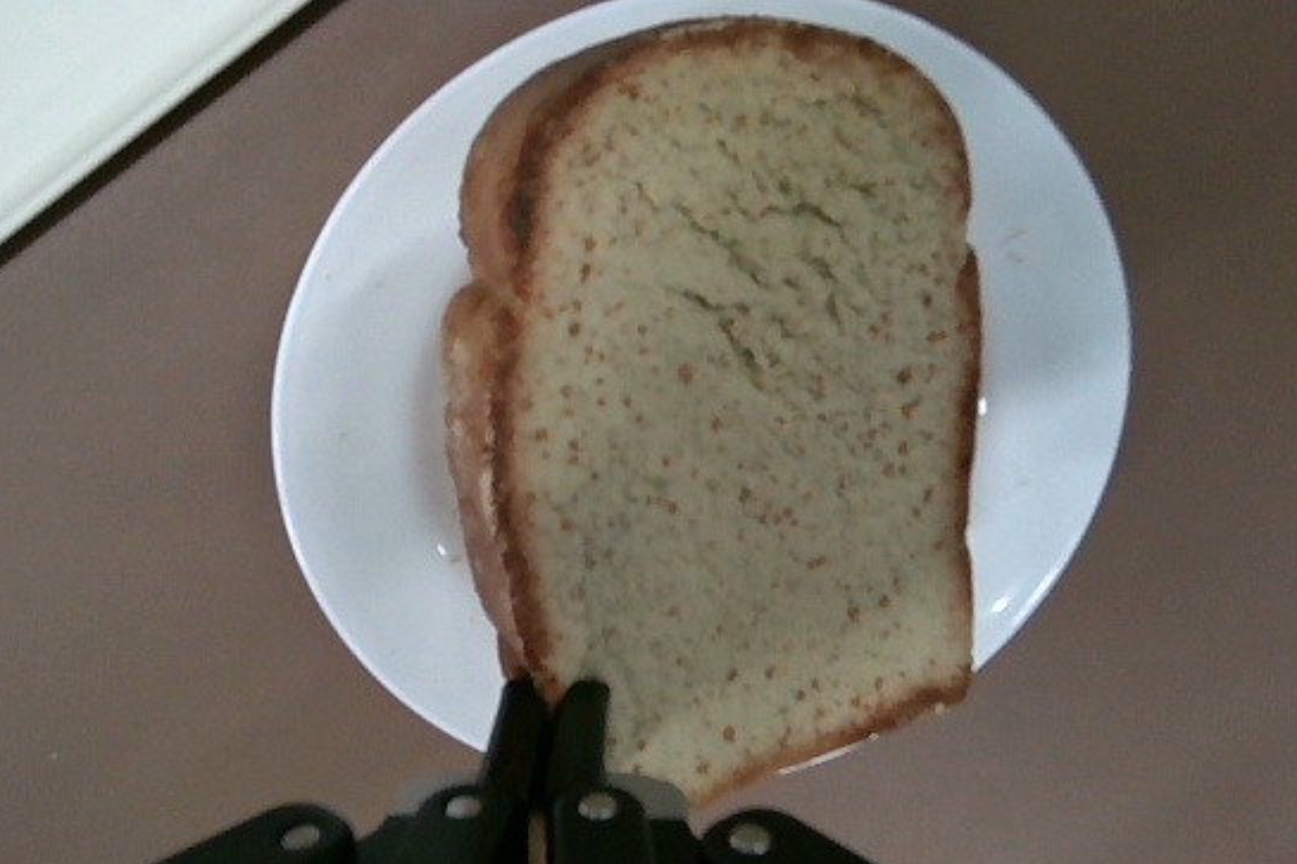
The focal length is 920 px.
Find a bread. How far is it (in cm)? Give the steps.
Position in the image: (712, 329)
Edge pixels: (700, 21), (727, 789)
Apparent size = √((727 - 700)² + (789 - 21)²) = 768 px
Real size ≈ 13.1 cm
Depth = focal length × real size / apparent size = 920 × 13.1 / 768 = 15.7 cm
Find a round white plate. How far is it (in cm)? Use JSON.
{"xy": [367, 505], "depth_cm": 23.6}
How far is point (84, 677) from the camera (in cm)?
27.4
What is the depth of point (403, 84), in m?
0.226
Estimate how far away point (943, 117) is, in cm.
15.5
